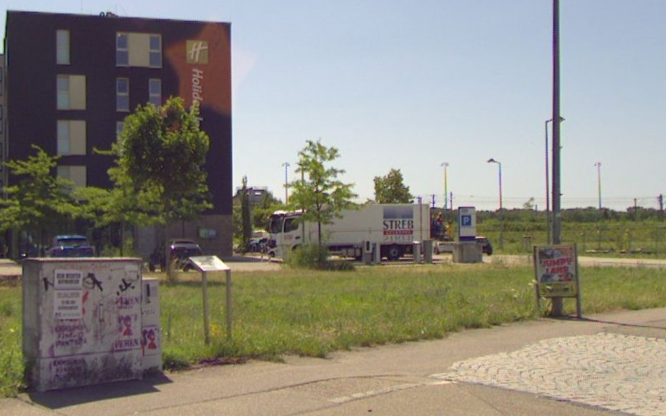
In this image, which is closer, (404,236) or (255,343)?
(255,343)

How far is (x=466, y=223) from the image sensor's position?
48.2 m

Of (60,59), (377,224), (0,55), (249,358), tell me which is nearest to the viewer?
(249,358)

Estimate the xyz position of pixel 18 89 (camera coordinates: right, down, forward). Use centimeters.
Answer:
(-2082, -765, 5301)

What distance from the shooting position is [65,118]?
178 feet

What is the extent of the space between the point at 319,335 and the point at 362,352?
1.88 feet

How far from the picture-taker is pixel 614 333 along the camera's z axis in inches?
495

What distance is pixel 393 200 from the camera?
168 ft

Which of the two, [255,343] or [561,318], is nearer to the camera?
[255,343]

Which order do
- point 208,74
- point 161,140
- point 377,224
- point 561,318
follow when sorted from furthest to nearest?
1. point 208,74
2. point 377,224
3. point 161,140
4. point 561,318

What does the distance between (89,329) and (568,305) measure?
10456mm

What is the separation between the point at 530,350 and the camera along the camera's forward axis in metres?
10.8

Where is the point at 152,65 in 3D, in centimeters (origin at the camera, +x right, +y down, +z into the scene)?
(-1249, -956, 5676)

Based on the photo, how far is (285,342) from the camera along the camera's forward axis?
9.86 m

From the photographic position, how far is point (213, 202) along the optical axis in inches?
1974

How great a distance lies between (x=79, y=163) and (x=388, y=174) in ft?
68.3

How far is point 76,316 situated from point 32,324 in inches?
15.5

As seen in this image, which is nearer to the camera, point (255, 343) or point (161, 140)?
point (255, 343)

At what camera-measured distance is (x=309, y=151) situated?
1548 inches

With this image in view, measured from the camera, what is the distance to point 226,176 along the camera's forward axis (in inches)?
2306

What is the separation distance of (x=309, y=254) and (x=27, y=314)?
31.3m

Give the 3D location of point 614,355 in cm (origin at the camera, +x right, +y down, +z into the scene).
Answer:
(323, 168, 1056)

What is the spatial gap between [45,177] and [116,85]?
11892 mm
